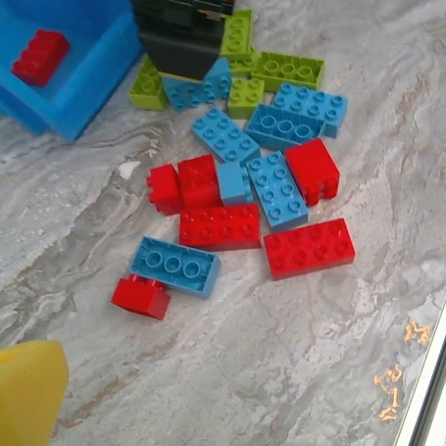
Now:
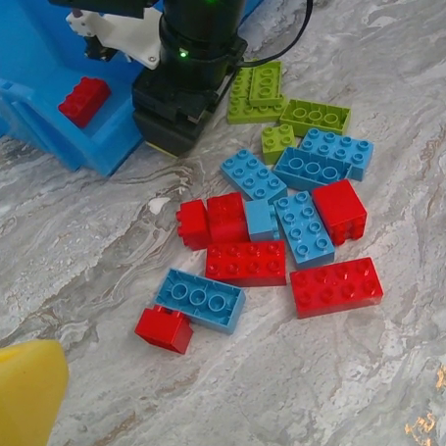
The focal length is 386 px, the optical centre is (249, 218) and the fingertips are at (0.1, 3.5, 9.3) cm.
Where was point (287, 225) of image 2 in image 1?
[260, 188]
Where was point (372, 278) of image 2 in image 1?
[345, 239]
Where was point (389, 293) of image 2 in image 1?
[362, 252]
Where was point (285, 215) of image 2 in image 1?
[258, 177]
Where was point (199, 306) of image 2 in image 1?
[174, 273]
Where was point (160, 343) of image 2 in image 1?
[137, 311]
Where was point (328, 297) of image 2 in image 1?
[302, 259]
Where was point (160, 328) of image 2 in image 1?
[136, 297]
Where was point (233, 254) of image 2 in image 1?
[207, 219]
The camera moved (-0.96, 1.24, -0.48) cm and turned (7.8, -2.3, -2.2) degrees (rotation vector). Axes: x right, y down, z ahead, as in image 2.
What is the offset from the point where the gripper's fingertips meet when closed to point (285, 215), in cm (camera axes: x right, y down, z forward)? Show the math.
Same point in image 1: (258, 177)
Lens distortion: small
Without the rotation = (258, 177) rotated by (-7.8, 2.3, 2.2) degrees = (274, 230)
Parallax in y = 230 − 215 = 15 px
Pixels from centre = 230 − 218 = 12 px
Depth = (focal length × move down − pixels from centre × move ahead) / parallax = (386 × 1.24 − 12 × (-0.48)) / 15 = (478.64 − (-5.76)) / 15 = 484.4 / 15 = 32.3 cm
Right of the camera = (x − centre x) × depth / focal length = (285 − 249) × 32.3 / 386 = 3.0 cm
Down from the camera = (y − centre y) × depth / focal length = (215 − 218) × 32.3 / 386 = -0.3 cm
From the fingertips = (right, down, depth) − fingertips = (3.0, -0.3, 32.3) − (0.1, 3.5, 9.3) = (2.9, -3.8, 23.0) cm
If I closed now, would that point be between the fingertips? no
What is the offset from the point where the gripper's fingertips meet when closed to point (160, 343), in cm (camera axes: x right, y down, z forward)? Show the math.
Same point in image 1: (137, 311)
Lens distortion: small
Without the rotation = (137, 311) rotated by (-7.8, 2.3, 2.2) degrees = (145, 363)
Parallax in y = 363 − 343 = 20 px
Pixels from centre = 363 − 218 = 145 px
Depth = (focal length × move down − pixels from centre × move ahead) / parallax = (386 × 1.24 − 145 × (-0.48)) / 20 = (478.64 − (-69.6)) / 20 = 548.24 / 20 = 27.4 cm
Right of the camera = (x − centre x) × depth / focal length = (160 − 249) × 27.4 / 386 = -6.3 cm
Down from the camera = (y − centre y) × depth / focal length = (343 − 218) × 27.4 / 386 = 8.9 cm
From the fingertips = (right, down, depth) − fingertips = (-6.3, 8.9, 27.4) − (0.1, 3.5, 9.3) = (-6.4, 5.4, 18.1) cm
If I closed now, would that point be between the fingertips? no
